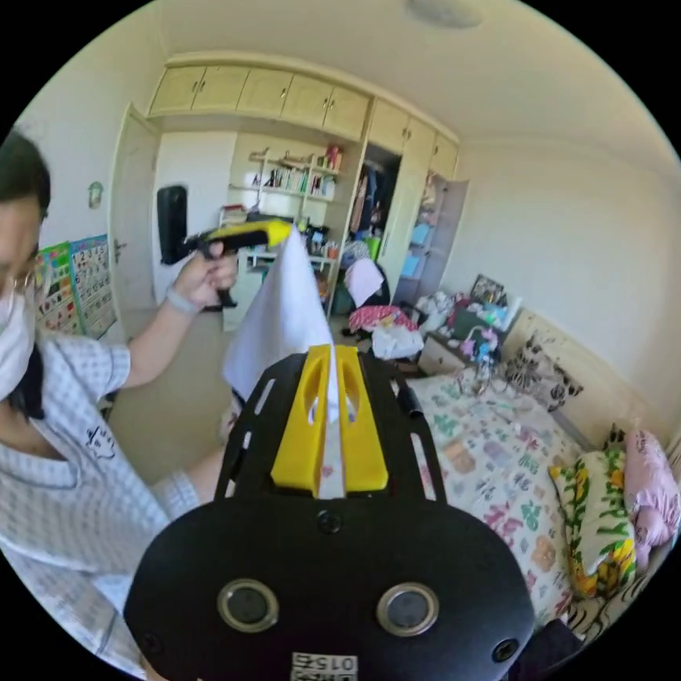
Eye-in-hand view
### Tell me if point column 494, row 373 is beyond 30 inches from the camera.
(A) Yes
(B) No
(A) Yes

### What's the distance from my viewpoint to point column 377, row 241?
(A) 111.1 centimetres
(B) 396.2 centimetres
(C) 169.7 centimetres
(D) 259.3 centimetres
(D) 259.3 centimetres

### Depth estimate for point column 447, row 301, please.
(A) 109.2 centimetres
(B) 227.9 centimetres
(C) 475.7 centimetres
(B) 227.9 centimetres

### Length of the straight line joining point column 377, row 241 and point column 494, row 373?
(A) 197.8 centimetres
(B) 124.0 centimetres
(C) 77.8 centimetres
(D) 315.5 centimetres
(A) 197.8 centimetres

